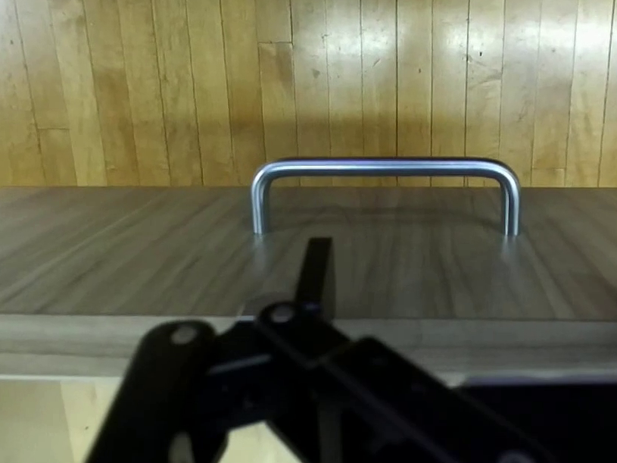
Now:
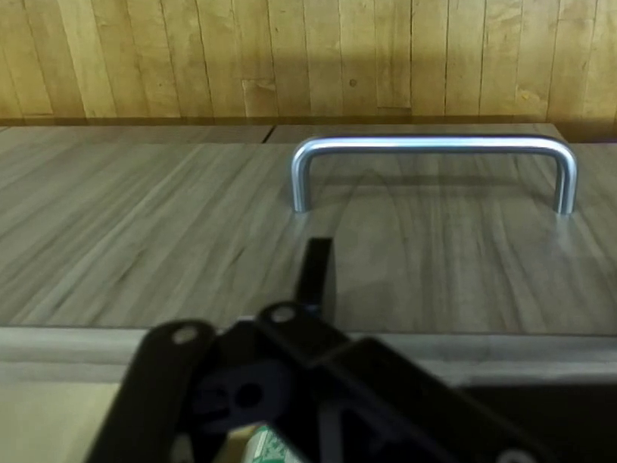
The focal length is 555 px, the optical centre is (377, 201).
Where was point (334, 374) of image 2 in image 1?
on the gripper
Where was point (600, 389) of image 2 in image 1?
on the gripper
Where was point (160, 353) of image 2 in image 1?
on the gripper
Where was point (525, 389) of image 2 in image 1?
on the gripper
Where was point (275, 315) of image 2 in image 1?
on the gripper
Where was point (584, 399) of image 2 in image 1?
on the gripper
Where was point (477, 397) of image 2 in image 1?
on the gripper
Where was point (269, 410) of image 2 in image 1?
on the gripper
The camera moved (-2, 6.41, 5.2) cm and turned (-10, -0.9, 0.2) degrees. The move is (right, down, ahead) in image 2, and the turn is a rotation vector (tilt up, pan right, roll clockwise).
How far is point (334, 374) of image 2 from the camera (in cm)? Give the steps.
In image 1: it moves with the camera, so can't triangulate
Estimated depth ≈ 9.0 cm
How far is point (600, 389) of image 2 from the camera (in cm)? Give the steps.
In image 1: it moves with the camera, so can't triangulate
Estimated depth ≈ 9.6 cm
